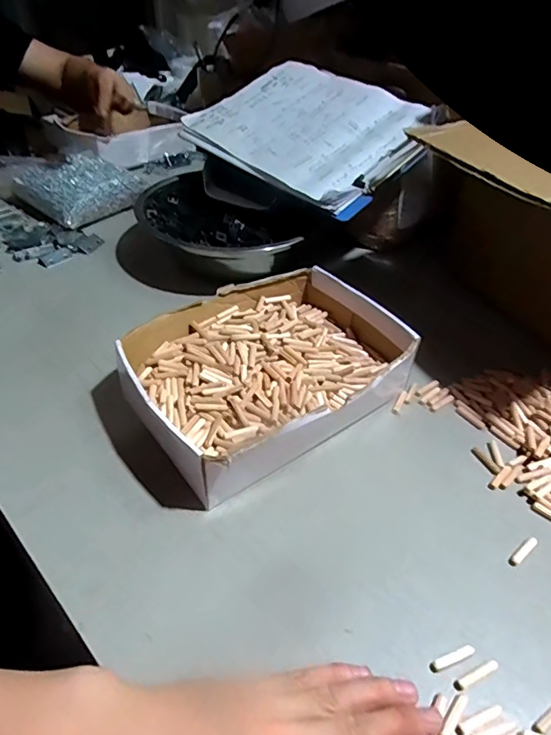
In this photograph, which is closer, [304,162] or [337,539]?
[337,539]

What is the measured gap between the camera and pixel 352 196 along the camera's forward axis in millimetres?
550

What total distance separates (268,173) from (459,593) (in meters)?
0.479

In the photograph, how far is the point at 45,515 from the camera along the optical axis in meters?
0.380

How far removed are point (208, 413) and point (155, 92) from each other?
1.025 metres

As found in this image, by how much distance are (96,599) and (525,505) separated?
331 mm

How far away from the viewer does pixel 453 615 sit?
0.330 m

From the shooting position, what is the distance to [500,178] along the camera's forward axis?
428 mm

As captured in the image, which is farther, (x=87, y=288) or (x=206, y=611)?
(x=87, y=288)

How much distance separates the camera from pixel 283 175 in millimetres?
579

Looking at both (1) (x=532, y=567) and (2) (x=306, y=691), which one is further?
(1) (x=532, y=567)

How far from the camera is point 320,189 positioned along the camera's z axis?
0.559m

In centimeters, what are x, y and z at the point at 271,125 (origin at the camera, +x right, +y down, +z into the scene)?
(-0.5, -32.3, 65.1)

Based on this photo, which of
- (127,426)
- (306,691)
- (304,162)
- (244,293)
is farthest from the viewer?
(304,162)

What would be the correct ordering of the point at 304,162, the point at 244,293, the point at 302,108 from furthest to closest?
1. the point at 302,108
2. the point at 304,162
3. the point at 244,293

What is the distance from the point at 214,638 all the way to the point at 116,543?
0.335 ft

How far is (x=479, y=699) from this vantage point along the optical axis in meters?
0.290

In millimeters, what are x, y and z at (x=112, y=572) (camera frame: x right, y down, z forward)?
(-115, 145, 344)

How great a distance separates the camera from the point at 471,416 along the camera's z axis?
0.463 m

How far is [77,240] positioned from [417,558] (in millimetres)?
586

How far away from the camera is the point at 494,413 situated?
461mm

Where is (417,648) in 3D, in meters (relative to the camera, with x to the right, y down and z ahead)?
(0.091, 0.181, 0.314)

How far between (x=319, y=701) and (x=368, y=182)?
49.6 centimetres
